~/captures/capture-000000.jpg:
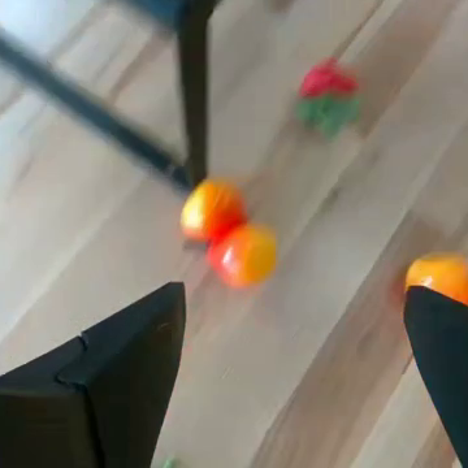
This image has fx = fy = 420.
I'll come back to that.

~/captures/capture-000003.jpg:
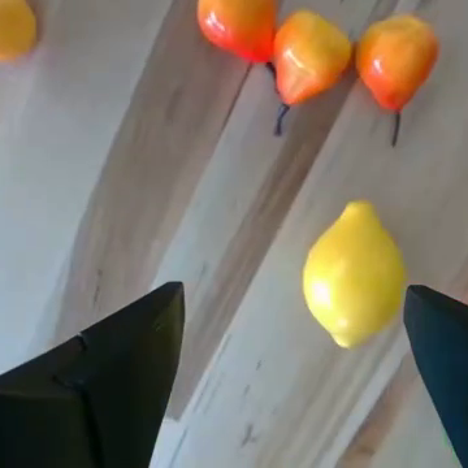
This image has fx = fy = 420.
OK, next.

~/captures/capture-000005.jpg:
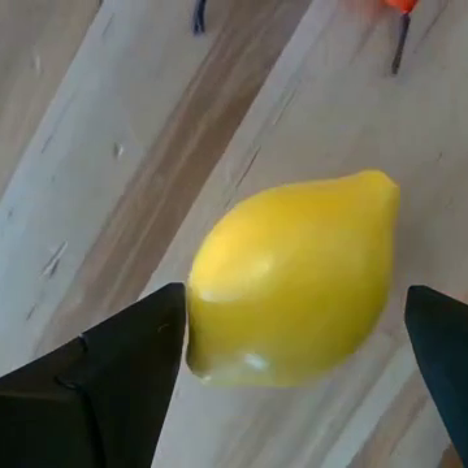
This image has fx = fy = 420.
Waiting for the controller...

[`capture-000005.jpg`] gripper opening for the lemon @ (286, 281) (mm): 44
